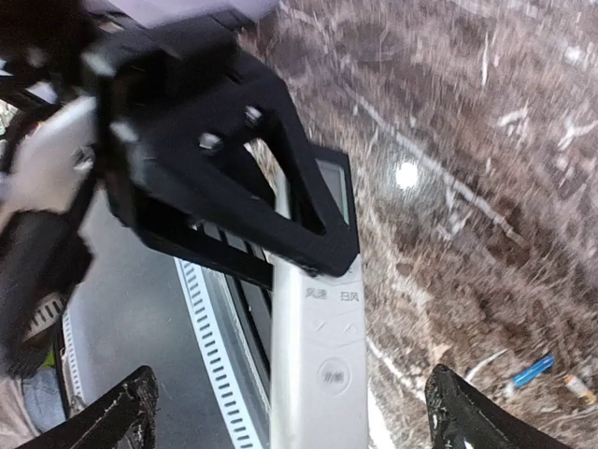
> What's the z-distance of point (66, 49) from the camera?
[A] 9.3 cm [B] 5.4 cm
[A]
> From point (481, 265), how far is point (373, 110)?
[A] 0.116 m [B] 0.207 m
[B]
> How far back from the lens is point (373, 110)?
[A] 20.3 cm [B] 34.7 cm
[B]
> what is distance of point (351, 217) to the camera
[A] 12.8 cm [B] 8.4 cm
[A]
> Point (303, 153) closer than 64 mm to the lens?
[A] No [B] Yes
[A]
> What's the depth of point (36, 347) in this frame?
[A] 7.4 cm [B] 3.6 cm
[A]
